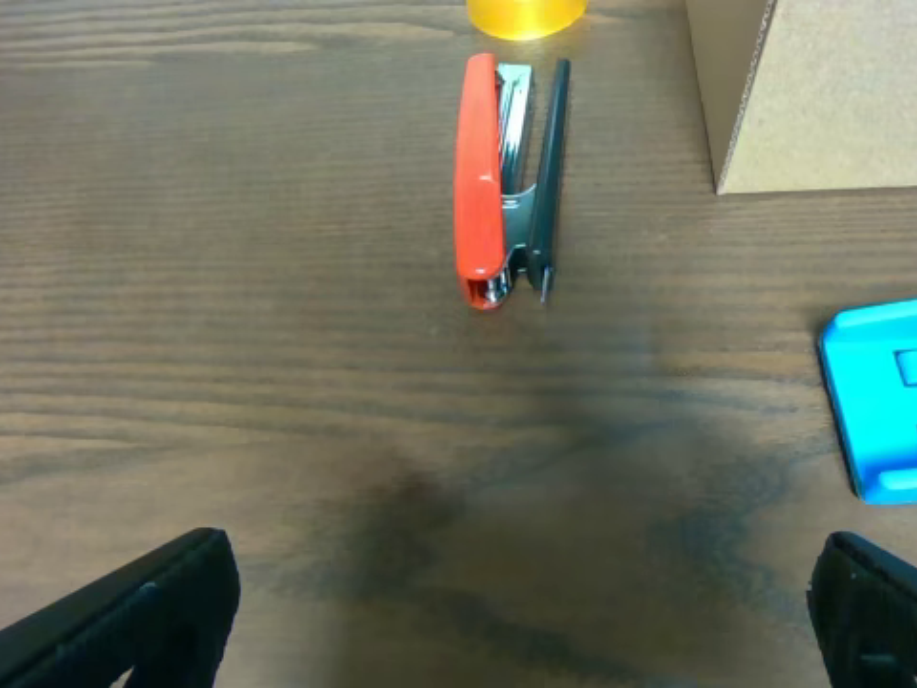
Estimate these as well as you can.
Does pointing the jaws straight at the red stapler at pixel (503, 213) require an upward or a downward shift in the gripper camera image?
up
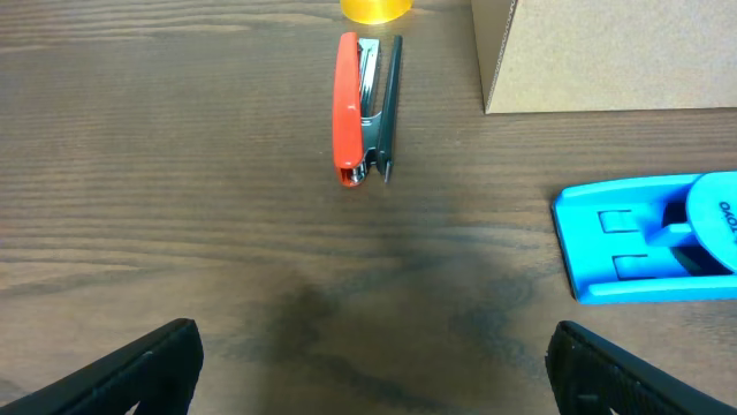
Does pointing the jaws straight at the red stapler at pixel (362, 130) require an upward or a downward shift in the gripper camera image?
up
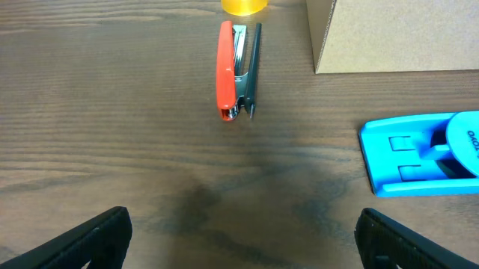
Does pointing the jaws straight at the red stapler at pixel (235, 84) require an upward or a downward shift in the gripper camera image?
up
